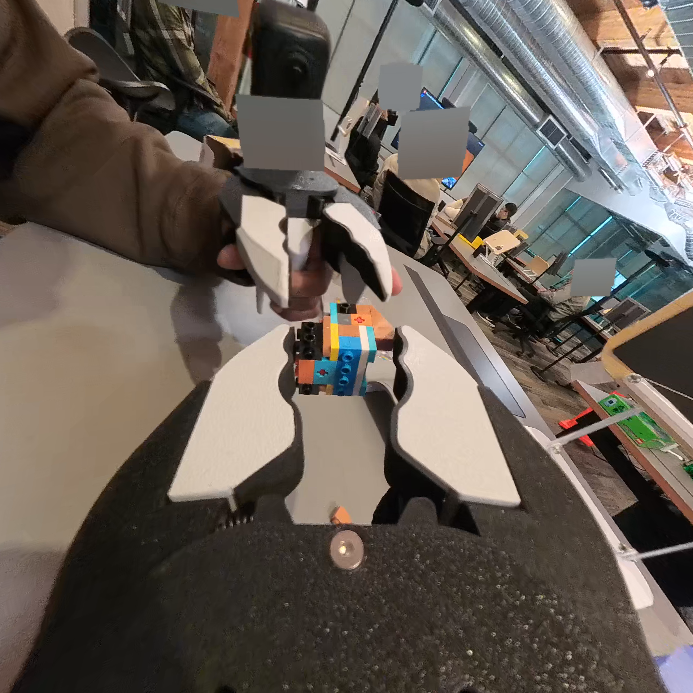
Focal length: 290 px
What distance is the spot at pixel [447, 524] from the camera at? (in millimetres) Number only.
66
i need the depth for the spot at pixel [125, 224]
(in millimetres) Number only.
269
Given 25 mm, is the spot at pixel [241, 690] nearer the camera than that?
No.
